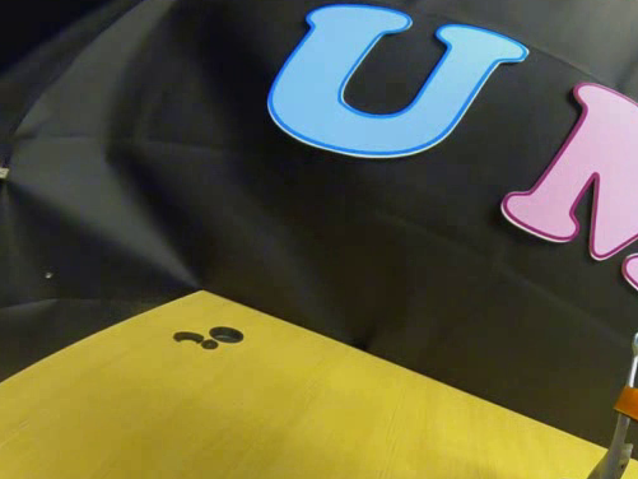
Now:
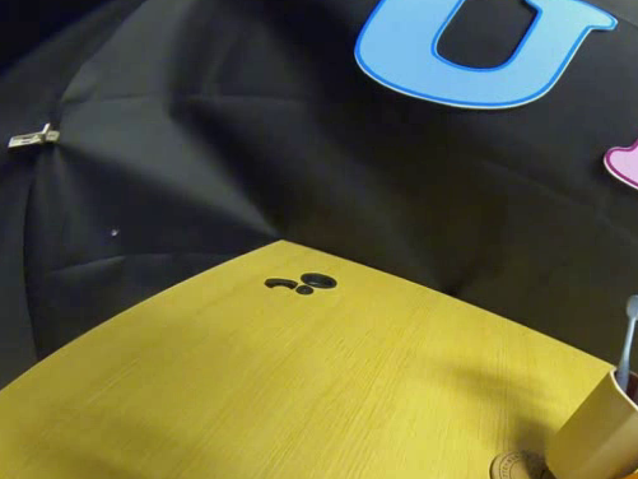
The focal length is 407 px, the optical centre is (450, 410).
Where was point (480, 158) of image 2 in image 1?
[381, 210]
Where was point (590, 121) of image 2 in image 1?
[489, 165]
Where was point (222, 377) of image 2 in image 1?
[117, 429]
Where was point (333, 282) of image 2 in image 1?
[240, 336]
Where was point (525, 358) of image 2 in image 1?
[421, 410]
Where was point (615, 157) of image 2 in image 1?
[513, 202]
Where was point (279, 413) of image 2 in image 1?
[161, 465]
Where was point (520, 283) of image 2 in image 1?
[422, 334]
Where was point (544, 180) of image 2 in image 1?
[443, 230]
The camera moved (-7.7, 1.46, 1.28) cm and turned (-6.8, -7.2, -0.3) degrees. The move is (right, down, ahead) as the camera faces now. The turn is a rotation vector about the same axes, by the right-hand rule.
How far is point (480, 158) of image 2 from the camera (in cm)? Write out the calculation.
Same point in image 1: (381, 210)
Lens distortion: too large to triangulate
Estimated depth ≈ 47.3 cm
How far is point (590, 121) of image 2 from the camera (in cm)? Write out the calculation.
Same point in image 1: (489, 165)
Lens distortion: too large to triangulate
Estimated depth ≈ 40.3 cm
